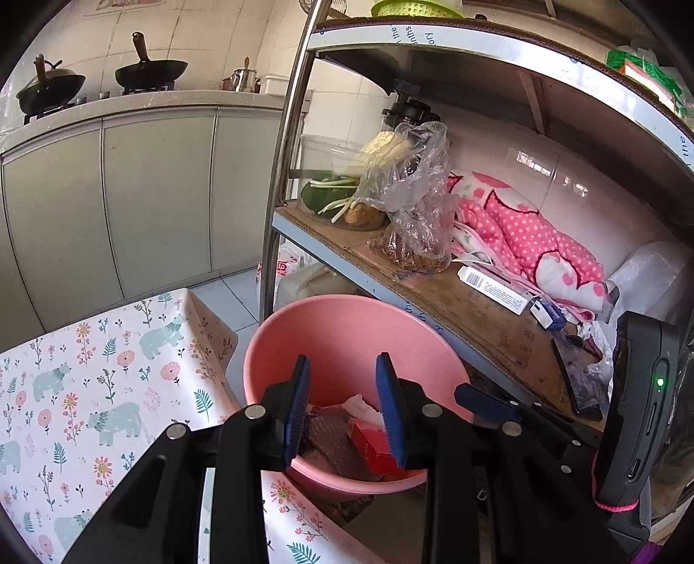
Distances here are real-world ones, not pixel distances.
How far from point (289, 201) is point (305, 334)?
0.353m

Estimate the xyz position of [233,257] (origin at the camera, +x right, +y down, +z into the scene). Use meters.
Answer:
(-0.484, -0.165, 1.080)

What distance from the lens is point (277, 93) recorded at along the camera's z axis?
0.748m

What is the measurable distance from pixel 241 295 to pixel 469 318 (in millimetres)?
952

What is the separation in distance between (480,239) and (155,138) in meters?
0.936

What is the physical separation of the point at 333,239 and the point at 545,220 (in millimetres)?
491

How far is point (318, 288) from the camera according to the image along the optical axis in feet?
1.960

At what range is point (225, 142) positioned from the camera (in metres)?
0.754

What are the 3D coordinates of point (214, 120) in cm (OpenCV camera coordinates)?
(-43.5, -58.3, 67.6)

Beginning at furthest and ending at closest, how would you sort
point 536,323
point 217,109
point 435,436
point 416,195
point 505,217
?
point 217,109 → point 505,217 → point 536,323 → point 416,195 → point 435,436

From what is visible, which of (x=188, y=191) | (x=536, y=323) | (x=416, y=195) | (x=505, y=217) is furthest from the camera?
(x=188, y=191)

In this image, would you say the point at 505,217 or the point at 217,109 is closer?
the point at 505,217

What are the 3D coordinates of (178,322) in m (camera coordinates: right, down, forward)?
(-0.188, 0.031, 0.259)

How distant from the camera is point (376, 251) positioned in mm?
435

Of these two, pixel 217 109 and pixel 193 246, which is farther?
pixel 193 246

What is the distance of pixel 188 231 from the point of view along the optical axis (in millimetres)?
853

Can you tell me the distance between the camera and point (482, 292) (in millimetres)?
401

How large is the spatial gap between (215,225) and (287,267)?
34.8 centimetres

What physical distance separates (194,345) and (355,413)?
0.852ft

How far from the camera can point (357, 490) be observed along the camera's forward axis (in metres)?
0.149

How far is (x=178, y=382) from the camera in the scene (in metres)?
0.214

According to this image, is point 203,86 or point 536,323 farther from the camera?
point 203,86

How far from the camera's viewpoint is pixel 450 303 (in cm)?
36.0
